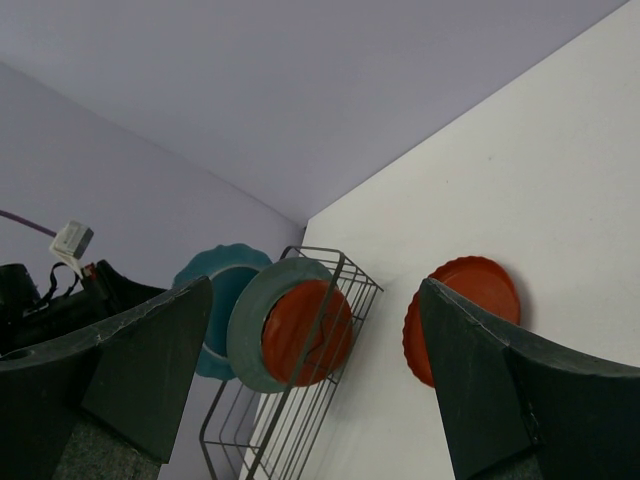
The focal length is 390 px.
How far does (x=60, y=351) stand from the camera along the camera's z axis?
3.04 inches

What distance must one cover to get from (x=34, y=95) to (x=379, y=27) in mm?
762

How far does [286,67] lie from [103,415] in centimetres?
71.8

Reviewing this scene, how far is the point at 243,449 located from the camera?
817mm

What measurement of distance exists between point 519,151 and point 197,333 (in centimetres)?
54.2

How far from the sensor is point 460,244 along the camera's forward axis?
56.2 cm

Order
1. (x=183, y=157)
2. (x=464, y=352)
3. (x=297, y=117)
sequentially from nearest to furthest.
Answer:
(x=464, y=352)
(x=297, y=117)
(x=183, y=157)

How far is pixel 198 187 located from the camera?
999 millimetres

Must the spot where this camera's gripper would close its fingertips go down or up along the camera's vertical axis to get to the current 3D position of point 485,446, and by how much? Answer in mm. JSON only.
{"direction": "down", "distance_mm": 28}

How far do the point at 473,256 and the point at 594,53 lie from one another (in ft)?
1.041

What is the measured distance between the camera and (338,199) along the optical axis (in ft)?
3.250

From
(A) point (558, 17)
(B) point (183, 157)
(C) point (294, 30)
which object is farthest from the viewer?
(B) point (183, 157)

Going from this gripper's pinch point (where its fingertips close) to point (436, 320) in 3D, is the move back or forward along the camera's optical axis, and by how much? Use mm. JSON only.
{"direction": "back", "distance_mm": 23}

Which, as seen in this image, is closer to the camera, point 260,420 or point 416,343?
point 416,343

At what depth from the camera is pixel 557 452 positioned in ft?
0.209

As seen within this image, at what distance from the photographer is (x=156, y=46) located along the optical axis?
727mm

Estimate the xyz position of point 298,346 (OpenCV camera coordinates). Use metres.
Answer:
(-0.044, 0.159, 0.571)

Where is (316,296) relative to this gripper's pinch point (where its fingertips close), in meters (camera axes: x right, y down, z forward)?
(-0.013, 0.070, 0.443)

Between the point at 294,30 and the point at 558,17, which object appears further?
the point at 294,30

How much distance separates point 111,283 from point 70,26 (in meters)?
0.555

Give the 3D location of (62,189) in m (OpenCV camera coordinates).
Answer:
(-0.563, -0.101, 0.820)

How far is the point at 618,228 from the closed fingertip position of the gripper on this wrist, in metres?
0.381

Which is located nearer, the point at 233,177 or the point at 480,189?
the point at 480,189

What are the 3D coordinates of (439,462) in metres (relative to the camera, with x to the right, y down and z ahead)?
(0.123, 0.250, 0.432)

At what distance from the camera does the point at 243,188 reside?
1.039m

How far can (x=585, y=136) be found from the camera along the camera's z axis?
1.541 ft

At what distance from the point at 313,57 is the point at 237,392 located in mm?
706
